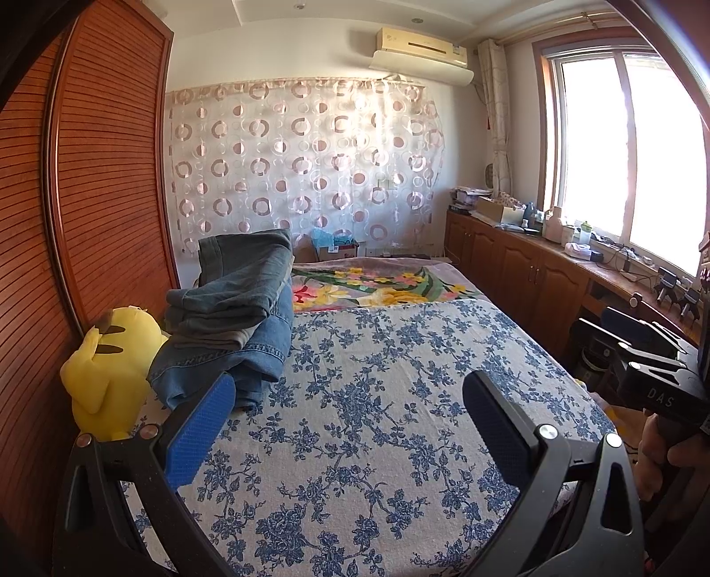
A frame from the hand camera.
**Point to the blue-flowered bedspread. Not visible? Then just say "NOT_FOUND".**
(x=377, y=422)

